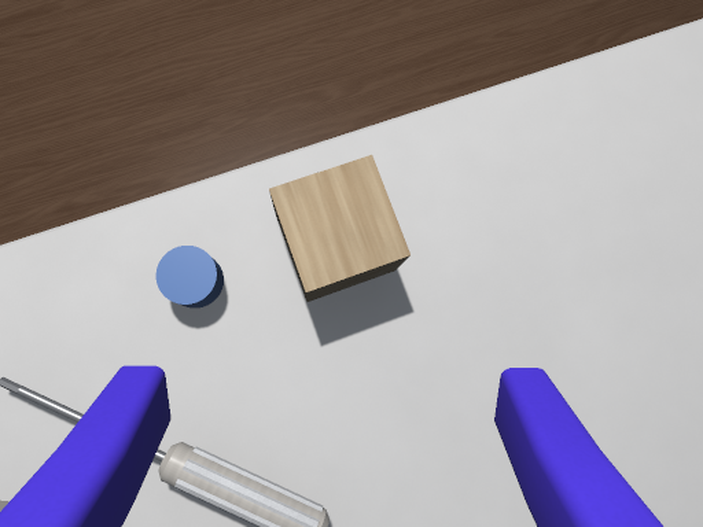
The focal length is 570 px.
Determine whether the screwdriver at (216, 479) is located at a distance greater than 0.5 metres from the camera.

no

Looking at this photo, what's the depth of the surface at (470, 432)? Roughly is fine. Reply in plain English.

Along the camera's viewing axis, the surface at (470, 432) is 0.28 metres out.

The cube at (339, 227) and the surface at (247, 342): which one is nearer to the camera? Reply in plain English.

In the comparison between the cube at (339, 227) and the surface at (247, 342), the closer to the camera is the cube at (339, 227).

